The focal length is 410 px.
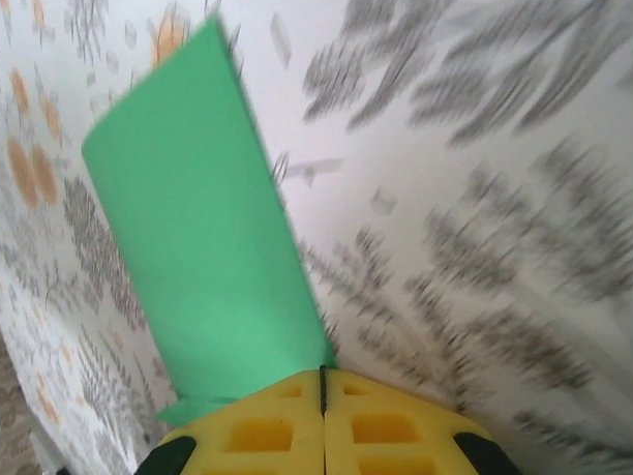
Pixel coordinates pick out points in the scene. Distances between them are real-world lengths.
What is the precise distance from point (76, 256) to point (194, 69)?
15.0cm

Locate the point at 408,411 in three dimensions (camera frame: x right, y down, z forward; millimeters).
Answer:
(16, 30, 70)

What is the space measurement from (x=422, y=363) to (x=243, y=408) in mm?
33

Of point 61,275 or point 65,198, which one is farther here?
point 61,275

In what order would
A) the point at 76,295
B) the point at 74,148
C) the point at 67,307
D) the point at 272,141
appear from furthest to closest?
1. the point at 67,307
2. the point at 76,295
3. the point at 74,148
4. the point at 272,141

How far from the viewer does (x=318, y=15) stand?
0.068 metres

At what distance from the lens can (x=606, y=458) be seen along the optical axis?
0.057 meters

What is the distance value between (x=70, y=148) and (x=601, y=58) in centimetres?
18.0

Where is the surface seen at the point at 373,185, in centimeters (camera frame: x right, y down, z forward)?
(1.0, -0.9, 7.1)

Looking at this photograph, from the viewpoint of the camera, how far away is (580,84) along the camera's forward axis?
4.7 cm

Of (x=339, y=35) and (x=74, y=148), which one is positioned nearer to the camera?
(x=339, y=35)

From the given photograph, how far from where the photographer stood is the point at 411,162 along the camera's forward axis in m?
0.065

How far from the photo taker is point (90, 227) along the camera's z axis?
0.176m

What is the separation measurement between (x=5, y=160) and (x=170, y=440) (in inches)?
10.32

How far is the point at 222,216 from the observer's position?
0.104 m

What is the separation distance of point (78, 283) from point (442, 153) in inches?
8.49

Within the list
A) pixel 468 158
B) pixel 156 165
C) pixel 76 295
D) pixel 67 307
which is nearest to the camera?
pixel 468 158

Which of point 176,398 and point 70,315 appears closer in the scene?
point 176,398

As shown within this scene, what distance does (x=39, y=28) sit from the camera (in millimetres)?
151

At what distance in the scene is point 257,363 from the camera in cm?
11.3

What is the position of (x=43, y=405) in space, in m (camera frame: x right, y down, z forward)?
(-0.304, 0.187, 0.448)

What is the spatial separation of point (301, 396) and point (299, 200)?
3.9 cm

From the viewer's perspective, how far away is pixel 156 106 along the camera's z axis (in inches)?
4.34
